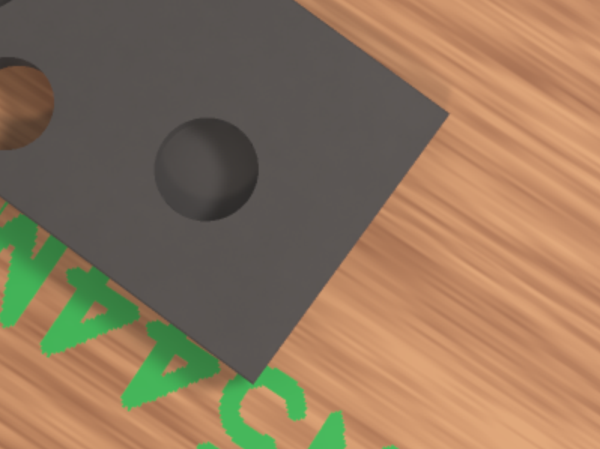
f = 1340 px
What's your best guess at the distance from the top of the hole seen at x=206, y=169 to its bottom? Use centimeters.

~0.9 centimetres

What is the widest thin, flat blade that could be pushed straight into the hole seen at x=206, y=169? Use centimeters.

~2.5 centimetres

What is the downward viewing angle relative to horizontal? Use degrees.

~88°

